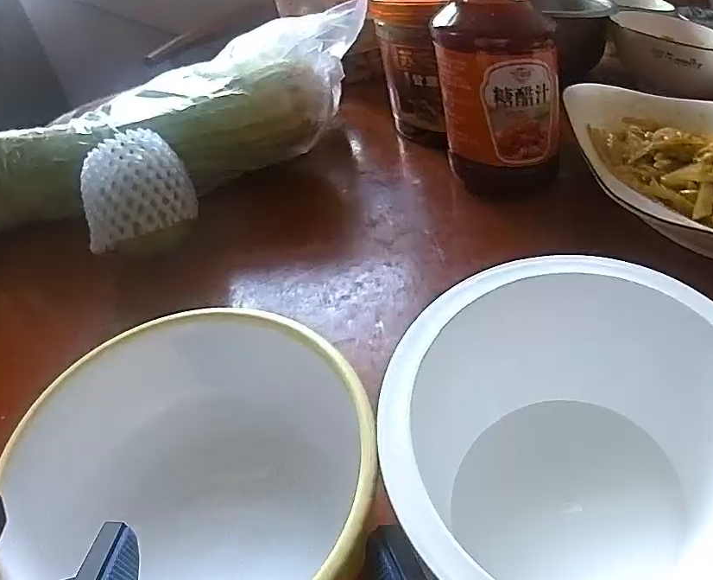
1. What's the distance to the point at <129, 511> from the camera position? Round it.
6 in
2. I'd like to know which is nearer the camera: the point at <627, 296> or the point at <688, 282>.
the point at <627, 296>
3. between the point at <533, 121> and the point at <697, 321> which is further from camera
the point at <533, 121>
4. Give me the range from the camera to the point at <403, 196>. Round it.
11 in
5. Camera distance of the point at <488, 143>? Round it.
10 in
6. Please determine how far apart the point at <533, 121> and the point at <697, 321> are. Round it.
5 in
